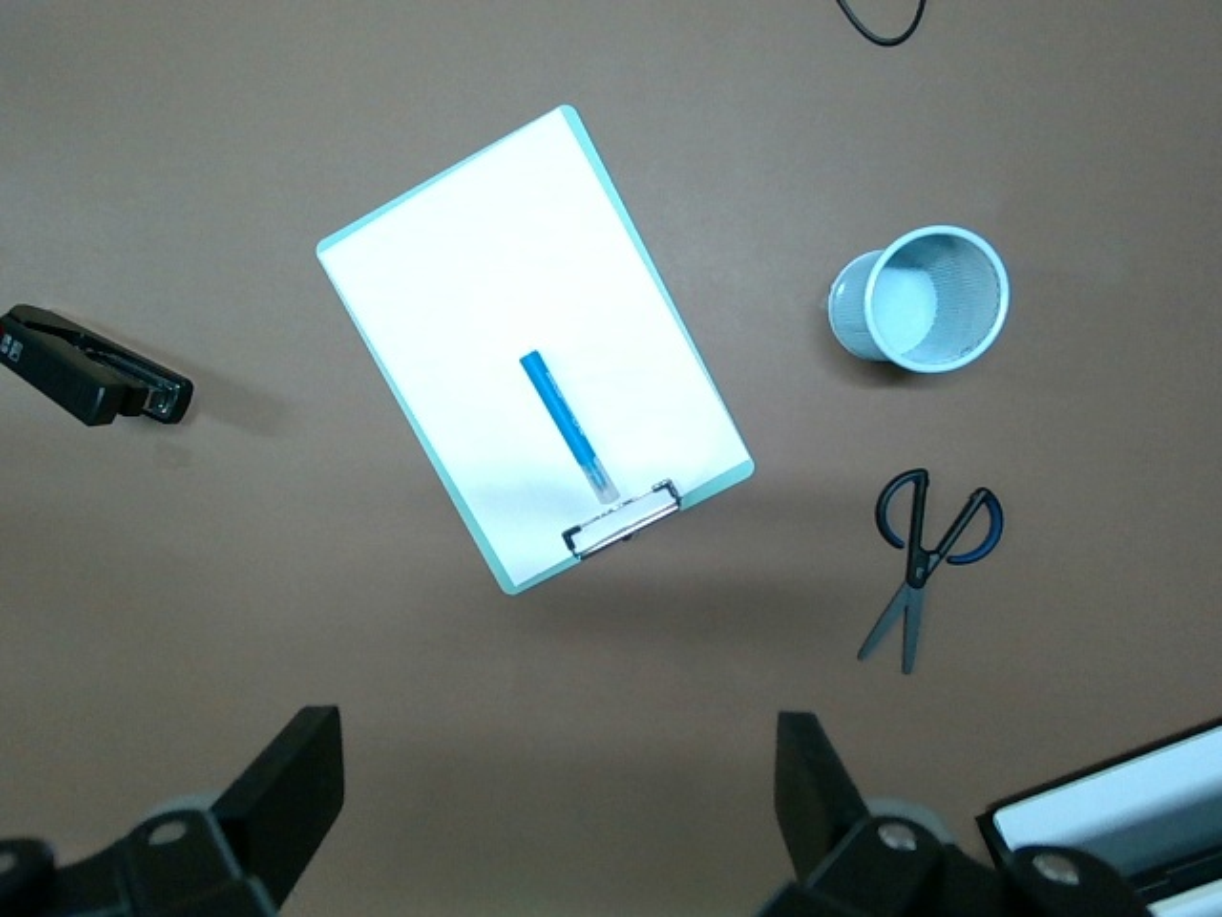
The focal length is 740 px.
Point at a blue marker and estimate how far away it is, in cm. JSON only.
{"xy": [562, 415], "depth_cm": 55.5}
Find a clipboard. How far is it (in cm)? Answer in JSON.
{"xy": [506, 258], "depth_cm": 55.5}
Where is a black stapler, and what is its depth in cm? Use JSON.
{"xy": [83, 371], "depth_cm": 49.6}
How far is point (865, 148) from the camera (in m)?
0.54
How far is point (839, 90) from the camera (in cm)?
53.3
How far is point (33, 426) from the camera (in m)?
0.58
